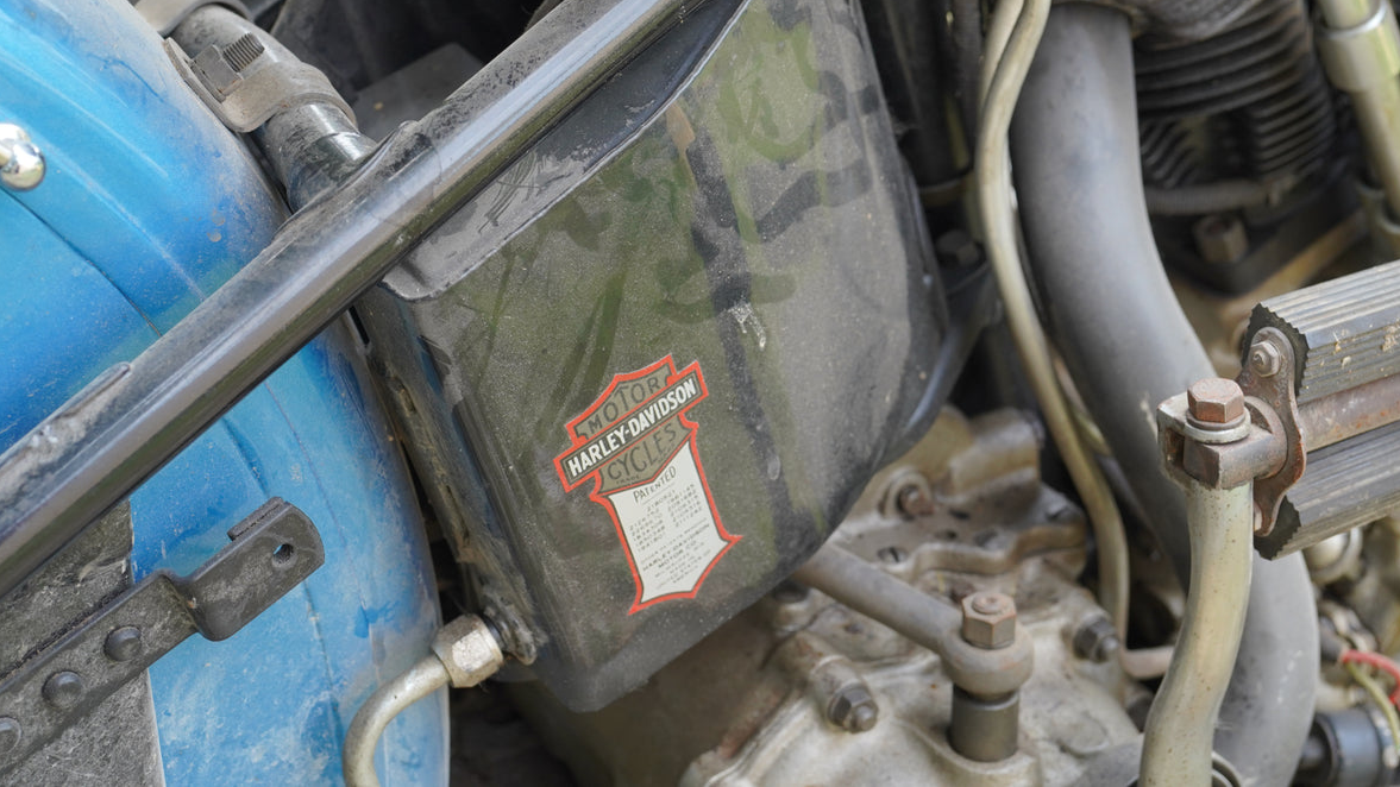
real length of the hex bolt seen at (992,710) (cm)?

close to 5.9 cm

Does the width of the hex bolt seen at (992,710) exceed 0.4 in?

yep

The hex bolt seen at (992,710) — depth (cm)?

Somewhere near 86.0 cm.

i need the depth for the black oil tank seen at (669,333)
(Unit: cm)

Roughly 78.0 cm from the viewpoint.

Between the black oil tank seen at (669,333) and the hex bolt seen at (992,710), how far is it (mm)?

That's roughly 194 mm.

